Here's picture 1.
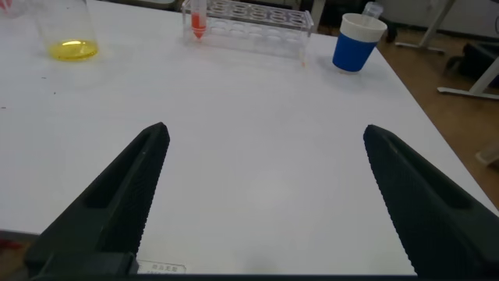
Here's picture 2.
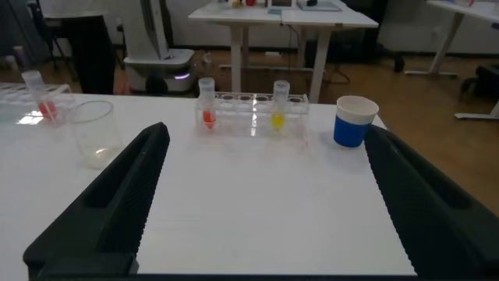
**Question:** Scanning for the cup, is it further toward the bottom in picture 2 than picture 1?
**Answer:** yes

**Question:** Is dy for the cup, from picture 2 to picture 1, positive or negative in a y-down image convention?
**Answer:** negative

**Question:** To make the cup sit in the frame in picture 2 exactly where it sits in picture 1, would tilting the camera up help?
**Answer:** no

